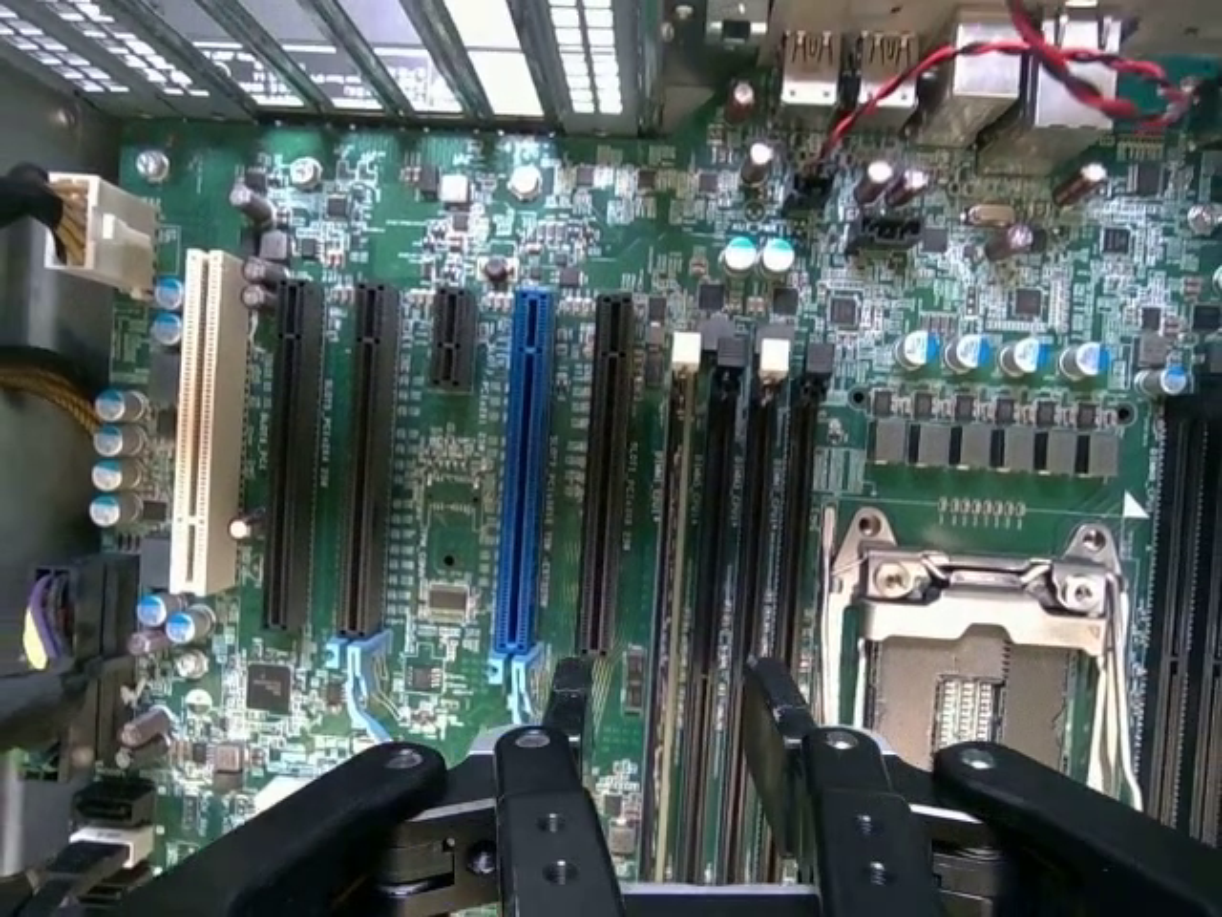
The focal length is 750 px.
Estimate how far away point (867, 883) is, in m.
0.075
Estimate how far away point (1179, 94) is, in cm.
17.9
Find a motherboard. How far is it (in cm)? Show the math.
Pixel: (634, 409)
Opposite edges: (95, 474), (1156, 508)
Apparent size = √((1156 − 95)² + (508 − 474)²) = 1062 px
Actual size ≈ 27.0 cm
Distance from the camera = focal length × actual size / apparent size = 750 × 27.0 / 1062 = 19.1 cm
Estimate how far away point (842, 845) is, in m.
0.081
